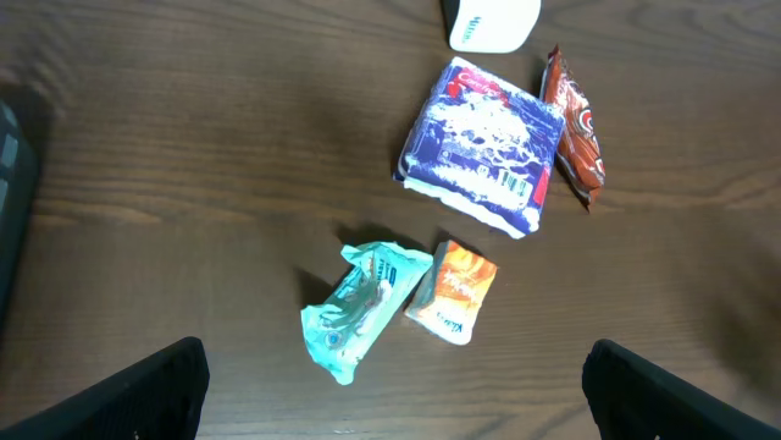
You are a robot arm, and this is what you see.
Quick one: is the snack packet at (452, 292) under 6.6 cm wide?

Yep

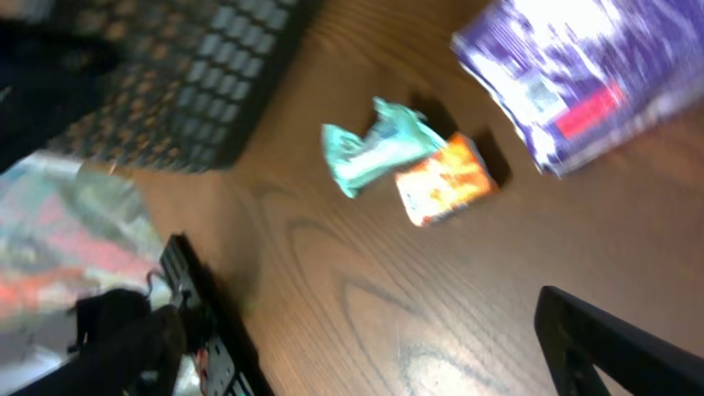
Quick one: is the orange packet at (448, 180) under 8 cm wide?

Yep

